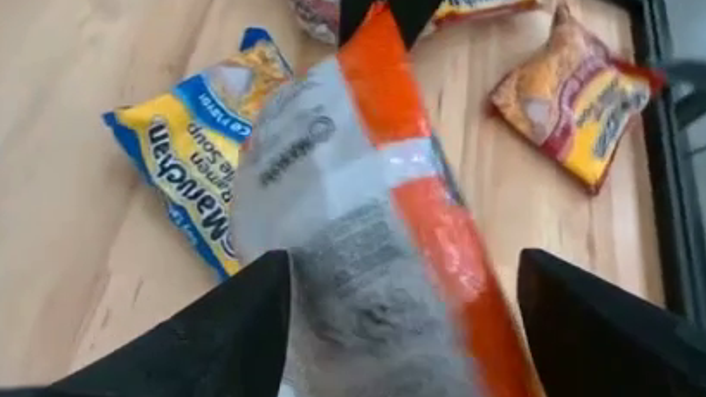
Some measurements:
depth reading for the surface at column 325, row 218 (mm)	106
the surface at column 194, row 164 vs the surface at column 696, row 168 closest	surface at column 194, row 164
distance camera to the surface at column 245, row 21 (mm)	406
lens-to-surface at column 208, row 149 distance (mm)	319
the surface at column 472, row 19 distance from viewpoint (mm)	486
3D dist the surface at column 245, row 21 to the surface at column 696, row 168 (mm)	1902
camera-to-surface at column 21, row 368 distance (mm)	275
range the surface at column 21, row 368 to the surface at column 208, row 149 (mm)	142
